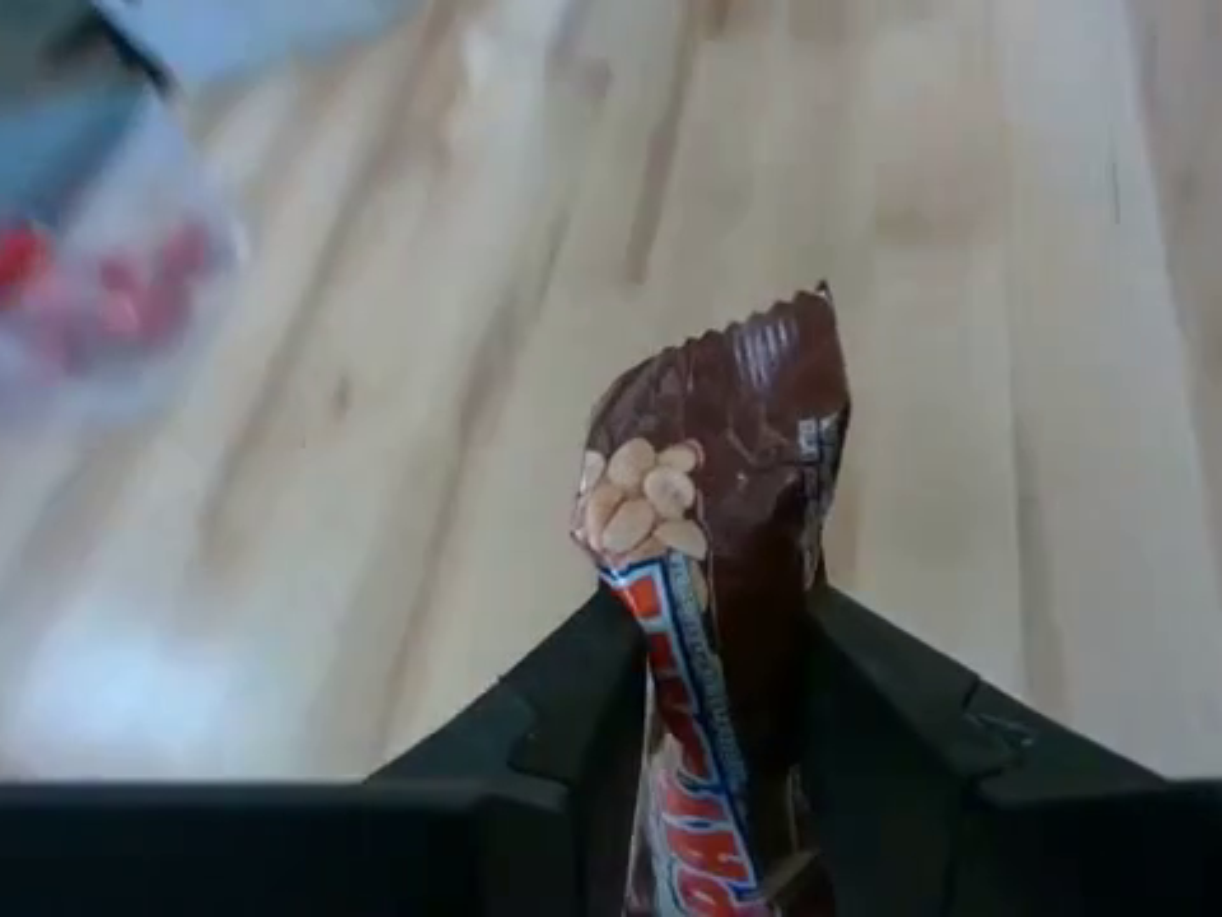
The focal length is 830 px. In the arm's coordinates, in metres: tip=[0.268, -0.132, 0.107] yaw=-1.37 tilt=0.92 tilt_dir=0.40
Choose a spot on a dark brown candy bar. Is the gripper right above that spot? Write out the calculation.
Dark brown candy bar: at (714, 485)
Going straight down, the gripper lands at: (714, 610)
Error right in the picture ≈ 0.004 m
Error up in the picture ≈ 0.005 m
Picture right, in the arm's axes = (cos(yaw), sin(yaw)) = (cos(-1.37), sin(-1.37)) = (0.199, -0.980)
Picture up, in the arm's axes = (-sin(yaw), cos(yaw)) = (0.980, 0.199)
Move = error right × picture right + error up × picture up = 0.004 × (0.199, -0.980) + 0.005 × (0.980, 0.199) = (0.006, -0.003) m
Goal = tip + move = (0.268, -0.132) + (0.006, -0.003) = (0.274, -0.135) m
Length of the move = √(0.006² + (-0.003)²) = 0.007 m
Lined up (within 0.02 m)? 0.007 < 0.02, so yes
